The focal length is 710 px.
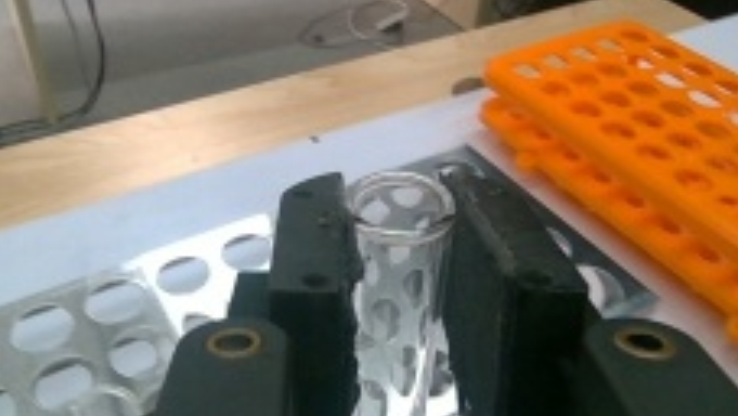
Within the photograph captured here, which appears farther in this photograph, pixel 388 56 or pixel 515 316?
pixel 388 56

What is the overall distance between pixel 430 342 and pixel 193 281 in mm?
136

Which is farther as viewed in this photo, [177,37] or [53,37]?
[177,37]

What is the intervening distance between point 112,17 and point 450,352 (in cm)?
203.3

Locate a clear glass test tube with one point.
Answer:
(391, 372)

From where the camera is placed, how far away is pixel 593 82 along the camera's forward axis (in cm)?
40.0

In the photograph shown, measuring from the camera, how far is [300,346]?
80 millimetres

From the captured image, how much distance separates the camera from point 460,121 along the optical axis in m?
0.443

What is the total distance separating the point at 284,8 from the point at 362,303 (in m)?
2.024

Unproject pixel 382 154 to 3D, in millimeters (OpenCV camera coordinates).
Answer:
(7, -31, 413)

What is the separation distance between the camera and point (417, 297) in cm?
10.6

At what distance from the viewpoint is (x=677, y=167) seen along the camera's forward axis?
1.113 ft

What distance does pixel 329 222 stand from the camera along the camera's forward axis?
3.77 inches

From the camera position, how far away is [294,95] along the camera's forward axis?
489 millimetres

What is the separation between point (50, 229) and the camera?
0.348 metres

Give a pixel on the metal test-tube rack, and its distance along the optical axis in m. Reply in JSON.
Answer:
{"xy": [37, 355], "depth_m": 0.201}

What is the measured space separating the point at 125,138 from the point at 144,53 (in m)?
1.452

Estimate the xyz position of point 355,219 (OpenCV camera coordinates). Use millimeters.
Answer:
(-2, 2, 101)

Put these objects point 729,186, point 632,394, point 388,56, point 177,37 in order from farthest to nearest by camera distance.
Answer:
point 177,37, point 388,56, point 729,186, point 632,394
